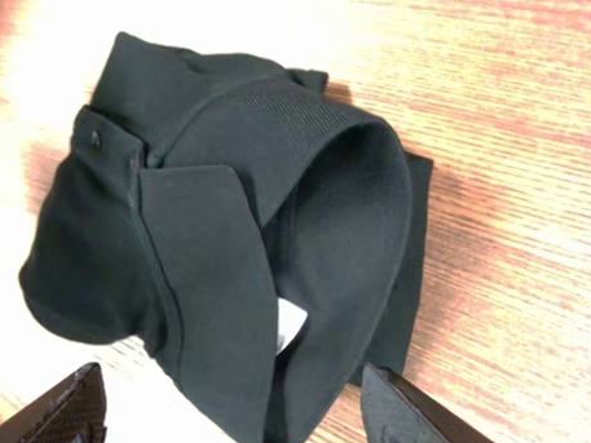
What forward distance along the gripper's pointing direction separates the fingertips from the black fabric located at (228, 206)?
0.12 m
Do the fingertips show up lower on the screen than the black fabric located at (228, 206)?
yes
